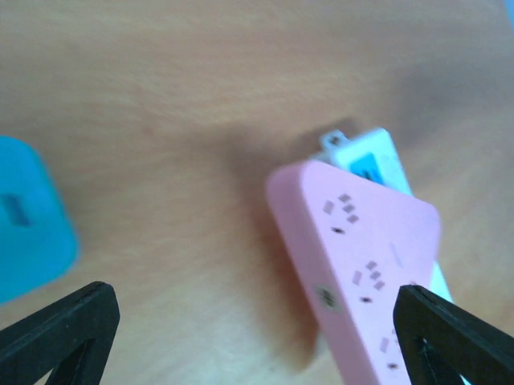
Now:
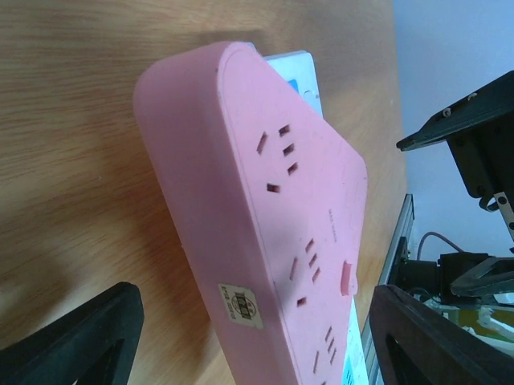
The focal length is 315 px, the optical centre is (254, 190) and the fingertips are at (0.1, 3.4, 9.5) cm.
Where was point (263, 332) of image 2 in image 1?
[339, 314]
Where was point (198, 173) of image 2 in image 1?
[295, 224]
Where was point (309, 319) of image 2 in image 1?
[375, 313]
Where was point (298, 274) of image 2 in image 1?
[361, 282]
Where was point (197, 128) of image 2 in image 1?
[293, 204]
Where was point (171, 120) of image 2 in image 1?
[282, 200]
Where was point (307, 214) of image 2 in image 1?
[367, 246]
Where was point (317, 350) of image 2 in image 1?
[384, 337]
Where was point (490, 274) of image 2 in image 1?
out of view
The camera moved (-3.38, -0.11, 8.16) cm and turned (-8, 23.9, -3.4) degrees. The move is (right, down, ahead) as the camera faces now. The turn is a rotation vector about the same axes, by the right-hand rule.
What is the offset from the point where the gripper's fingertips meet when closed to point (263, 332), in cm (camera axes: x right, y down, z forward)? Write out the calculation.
Same point in image 1: (339, 314)
Lens distortion: small
Without the rotation = (339, 314) rotated by (8, -23.9, 3.4) degrees = (199, 264)
Parallax in y = 264 - 332 = -68 px
Pixels from centre = 264 - 190 = 74 px
Depth = (focal length · move down - pixels from centre · move ahead) / parallax = (315 · (-0.11) - 74 · 8.16) / (-68) = (-34.65 - 603.84) / (-68) = -638.49 / (-68) = 9.4 cm
Right of the camera = (x - centre x) · depth / focal length = (263 - 254) · 9.4 / 315 = 0.3 cm
Down from the camera = (y - centre y) · depth / focal length = (332 - 190) · 9.4 / 315 = 4.2 cm
From the fingertips = (right, down, depth) - fingertips = (0.3, 4.2, 9.4) - (0.1, 3.4, 9.5) = (0.2, 0.8, -0.1) cm
Would the fingertips close on that exact spot? yes
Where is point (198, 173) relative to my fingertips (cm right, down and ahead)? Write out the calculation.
Same point in image 1: (295, 224)
Lens distortion: small
Without the rotation = (295, 224) rotated by (8, -23.9, 3.4) degrees = (160, 178)
Parallax in x = 160 - 198 = -38 px
Pixels from centre = 160 - 254 = -94 px
Depth = (focal length · move right - pixels from centre · move ahead) / parallax = (315 · (-3.38) - (-94) · 8.16) / (-38) = (-1064.7 - (-767.04)) / (-38) = -297.66 / (-38) = 7.8 cm
Right of the camera = (x - centre x) · depth / focal length = (198 - 254) · 7.8 / 315 = -1.4 cm
Down from the camera = (y - centre y) · depth / focal length = (173 - 190) · 7.8 / 315 = -0.4 cm
From the fingertips = (right, down, depth) - fingertips = (-1.4, -0.4, 7.8) - (0.1, 3.4, 9.5) = (-1.5, -3.8, -1.7) cm
Would the fingertips close on that exact spot? no
